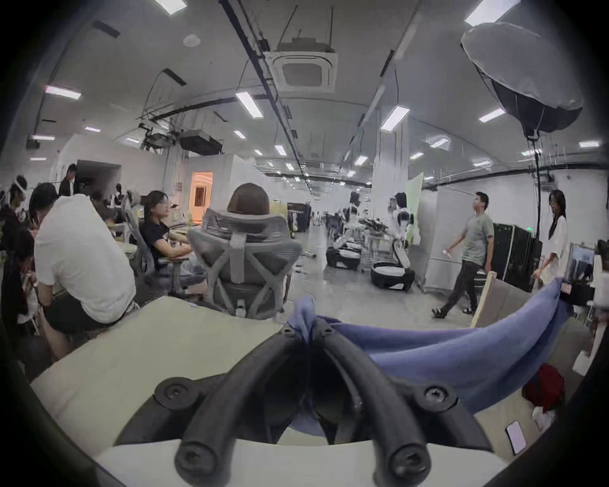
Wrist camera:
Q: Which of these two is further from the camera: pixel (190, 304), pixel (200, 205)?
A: pixel (200, 205)
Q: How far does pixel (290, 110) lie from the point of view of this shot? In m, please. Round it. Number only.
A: 5.3
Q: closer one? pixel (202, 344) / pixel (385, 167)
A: pixel (202, 344)
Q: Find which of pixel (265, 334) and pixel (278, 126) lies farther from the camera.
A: pixel (278, 126)
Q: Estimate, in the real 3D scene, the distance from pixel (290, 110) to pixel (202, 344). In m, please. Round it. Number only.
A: 7.1
